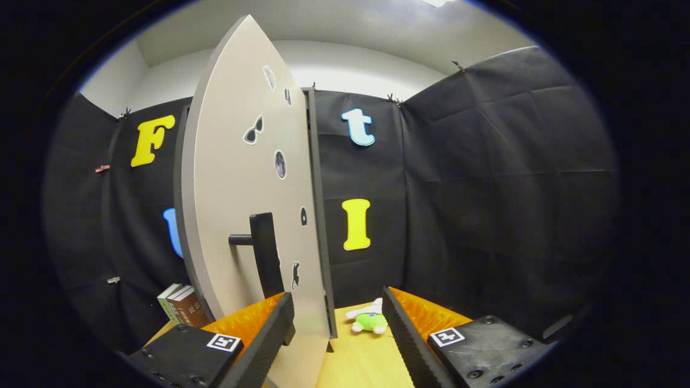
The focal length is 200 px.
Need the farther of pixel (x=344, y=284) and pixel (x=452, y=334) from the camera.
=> pixel (x=344, y=284)
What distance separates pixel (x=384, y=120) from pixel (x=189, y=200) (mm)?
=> 1112
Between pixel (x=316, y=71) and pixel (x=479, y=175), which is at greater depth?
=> pixel (x=316, y=71)
